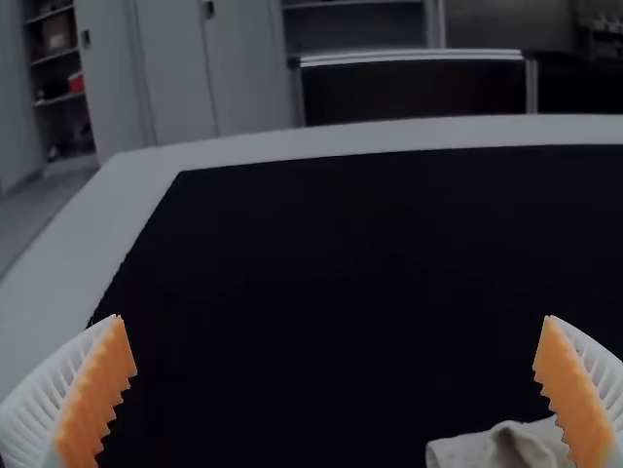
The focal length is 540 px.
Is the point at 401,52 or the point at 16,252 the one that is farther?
the point at 16,252

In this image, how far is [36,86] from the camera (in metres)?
3.40

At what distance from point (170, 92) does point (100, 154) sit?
0.64 meters

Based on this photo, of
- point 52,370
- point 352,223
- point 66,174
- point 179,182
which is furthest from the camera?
point 66,174

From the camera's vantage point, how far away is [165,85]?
3.30 metres

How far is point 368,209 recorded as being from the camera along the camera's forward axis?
67.0cm

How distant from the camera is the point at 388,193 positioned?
71.2cm

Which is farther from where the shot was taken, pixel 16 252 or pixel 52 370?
pixel 16 252

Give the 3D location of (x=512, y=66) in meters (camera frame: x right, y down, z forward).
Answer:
(0.566, -0.579, 1.591)

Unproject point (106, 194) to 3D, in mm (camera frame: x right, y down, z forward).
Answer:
(-388, -82, 813)

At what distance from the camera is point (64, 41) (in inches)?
125.91

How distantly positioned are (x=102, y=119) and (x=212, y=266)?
2.99 m

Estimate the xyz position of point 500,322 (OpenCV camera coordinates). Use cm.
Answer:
(14.0, 6.8, 44.4)

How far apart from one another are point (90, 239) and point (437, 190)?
0.48 meters

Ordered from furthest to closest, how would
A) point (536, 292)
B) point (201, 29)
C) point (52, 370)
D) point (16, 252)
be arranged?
point (201, 29) → point (16, 252) → point (536, 292) → point (52, 370)

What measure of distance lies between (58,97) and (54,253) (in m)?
3.44

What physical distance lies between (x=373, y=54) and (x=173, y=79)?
2.08 meters

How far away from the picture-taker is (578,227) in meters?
0.59

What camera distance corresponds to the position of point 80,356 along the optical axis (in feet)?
0.31

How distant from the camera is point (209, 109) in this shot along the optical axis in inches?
133.33

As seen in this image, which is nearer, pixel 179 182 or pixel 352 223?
pixel 352 223

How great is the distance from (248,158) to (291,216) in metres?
0.28

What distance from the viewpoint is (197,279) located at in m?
0.55
